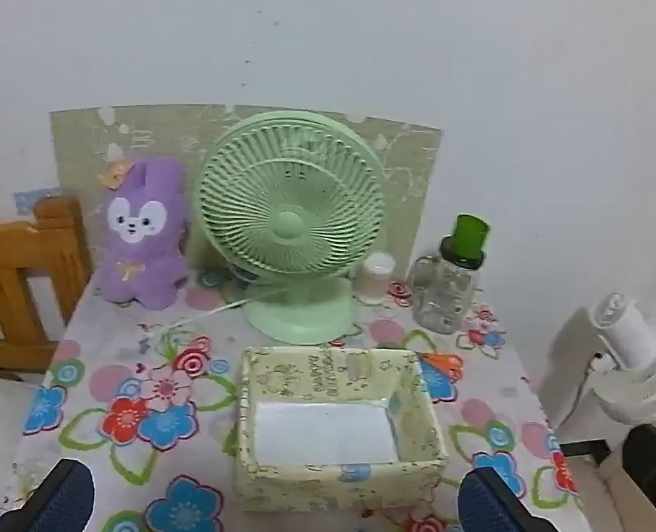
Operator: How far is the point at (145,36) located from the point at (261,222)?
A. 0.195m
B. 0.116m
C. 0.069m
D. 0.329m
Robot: D
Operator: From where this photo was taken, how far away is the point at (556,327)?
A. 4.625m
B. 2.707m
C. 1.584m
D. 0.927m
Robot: D
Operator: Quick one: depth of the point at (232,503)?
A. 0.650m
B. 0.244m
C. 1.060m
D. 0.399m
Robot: D
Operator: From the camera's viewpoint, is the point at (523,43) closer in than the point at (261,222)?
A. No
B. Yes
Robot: A
